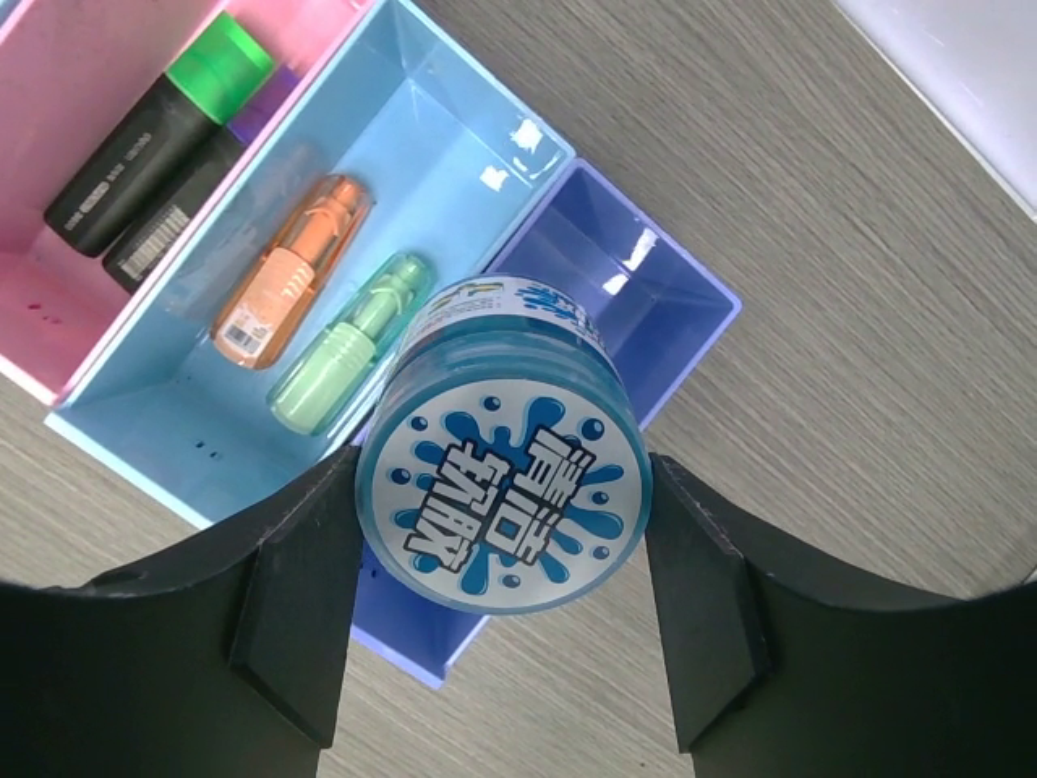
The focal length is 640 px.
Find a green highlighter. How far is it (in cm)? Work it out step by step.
Pixel: (318, 384)
Edges: (285, 425), (422, 261)
Size in the image = sqrt((422 - 285)**2 + (425 - 261)**2) = 214 px
True size ~ 8.7 cm
Distance = focal length * true size / size in the image = 640 * 8.7 / 214 = 26.0 cm
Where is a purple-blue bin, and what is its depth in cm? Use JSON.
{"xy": [660, 308], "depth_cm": 26.8}
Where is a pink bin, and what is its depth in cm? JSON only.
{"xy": [76, 60], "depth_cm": 20.7}
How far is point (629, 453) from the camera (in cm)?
12.9
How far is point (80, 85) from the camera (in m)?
0.214
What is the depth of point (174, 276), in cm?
19.2
